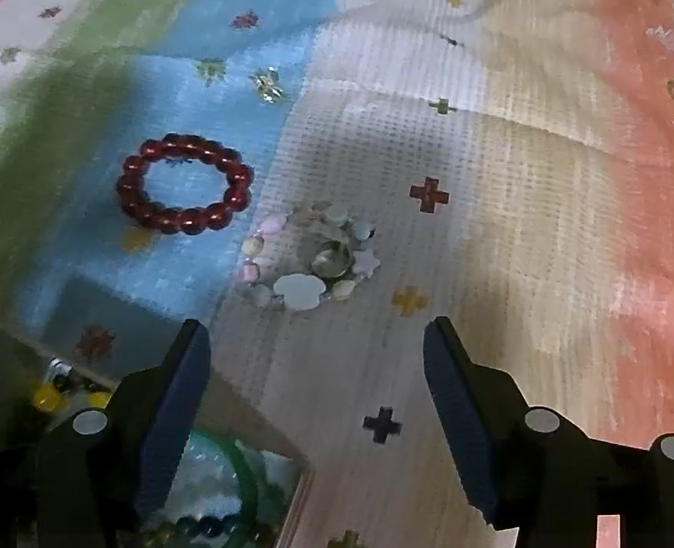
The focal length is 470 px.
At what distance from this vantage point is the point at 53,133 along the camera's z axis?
0.255 metres

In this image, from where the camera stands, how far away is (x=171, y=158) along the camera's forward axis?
24.9cm

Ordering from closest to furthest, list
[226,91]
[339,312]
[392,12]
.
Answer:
[339,312] → [226,91] → [392,12]

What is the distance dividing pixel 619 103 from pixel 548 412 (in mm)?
268

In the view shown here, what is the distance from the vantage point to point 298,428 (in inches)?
7.85

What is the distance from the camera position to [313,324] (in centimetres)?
21.5

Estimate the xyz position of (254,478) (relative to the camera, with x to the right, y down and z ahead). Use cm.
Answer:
(-3.3, 8.4, 17.9)

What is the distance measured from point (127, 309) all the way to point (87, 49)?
0.676ft

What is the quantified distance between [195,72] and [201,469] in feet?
0.756

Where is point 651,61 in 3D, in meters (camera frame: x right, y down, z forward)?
(0.243, -0.152, 0.276)

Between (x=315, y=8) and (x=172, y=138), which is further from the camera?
(x=315, y=8)

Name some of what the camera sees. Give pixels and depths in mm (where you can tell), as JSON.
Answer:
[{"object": "green bangle", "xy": [241, 492]}, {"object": "striped cloth", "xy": [595, 146], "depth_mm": 246}]

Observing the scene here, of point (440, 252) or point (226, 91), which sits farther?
point (226, 91)

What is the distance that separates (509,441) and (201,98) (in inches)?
10.10

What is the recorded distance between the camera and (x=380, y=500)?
0.607ft

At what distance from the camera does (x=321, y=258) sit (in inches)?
8.87

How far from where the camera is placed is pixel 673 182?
0.238 m

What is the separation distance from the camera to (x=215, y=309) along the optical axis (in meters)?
0.220
